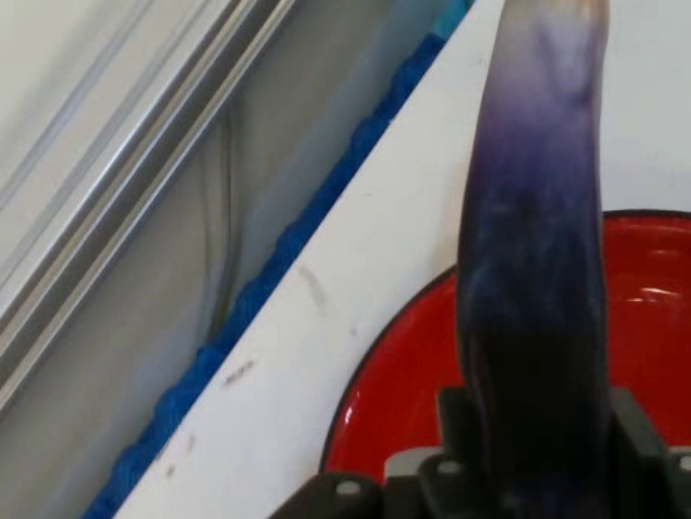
Question: Does the gap between the lens and the point at (66, 454) exceed 200 cm?
Answer: no

Question: Is the eggplant at (535, 267) farther from the camera than the point at (253, 120), or is it the other way around?
Answer: the point at (253, 120)

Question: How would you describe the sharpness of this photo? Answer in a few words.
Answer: Slightly soft and low-resolution.

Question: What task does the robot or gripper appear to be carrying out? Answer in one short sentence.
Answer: It seems to be moving a long purple object to or from a red dish.

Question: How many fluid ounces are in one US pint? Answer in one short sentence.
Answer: There are 16 US fluid ounces in one US pint.

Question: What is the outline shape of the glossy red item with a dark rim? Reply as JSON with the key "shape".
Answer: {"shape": "round"}

